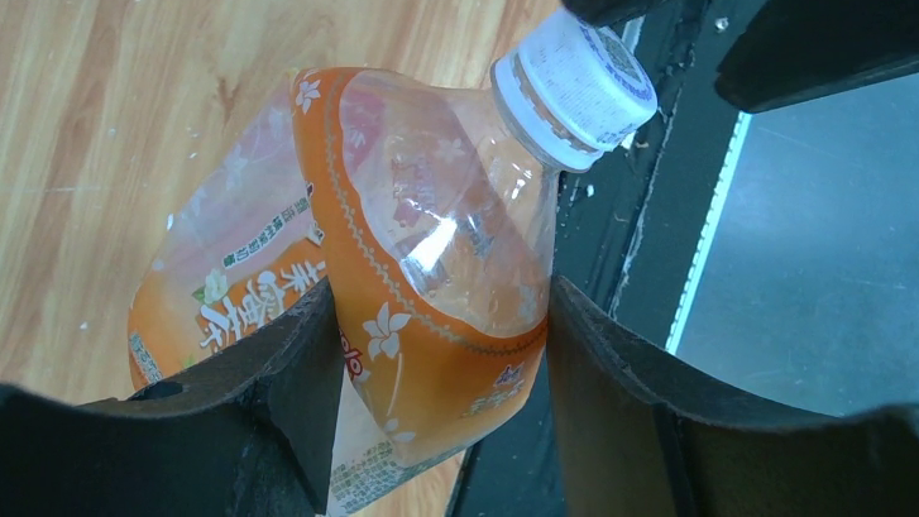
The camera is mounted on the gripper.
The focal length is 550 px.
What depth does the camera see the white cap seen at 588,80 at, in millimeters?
From the lens, the white cap seen at 588,80 is about 101 millimeters away.
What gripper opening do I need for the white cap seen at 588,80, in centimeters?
The true width of the white cap seen at 588,80 is 2.7 centimeters.
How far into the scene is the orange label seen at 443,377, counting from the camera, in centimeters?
In this image, the depth of the orange label seen at 443,377 is roughly 11.6 centimeters.
